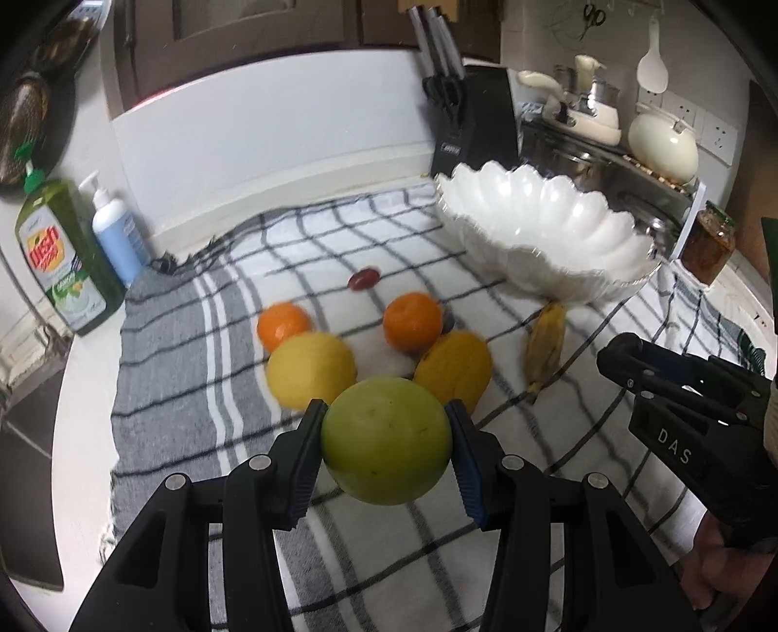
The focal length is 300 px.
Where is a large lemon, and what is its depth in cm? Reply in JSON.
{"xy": [311, 365], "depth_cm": 17.6}
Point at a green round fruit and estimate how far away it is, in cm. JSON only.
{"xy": [384, 430], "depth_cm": 8.6}
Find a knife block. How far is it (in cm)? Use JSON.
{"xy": [487, 137], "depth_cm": 39.8}
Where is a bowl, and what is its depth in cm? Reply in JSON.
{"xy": [557, 242], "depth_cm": 34.8}
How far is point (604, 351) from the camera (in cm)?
15.5
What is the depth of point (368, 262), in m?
0.326
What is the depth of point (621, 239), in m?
0.301
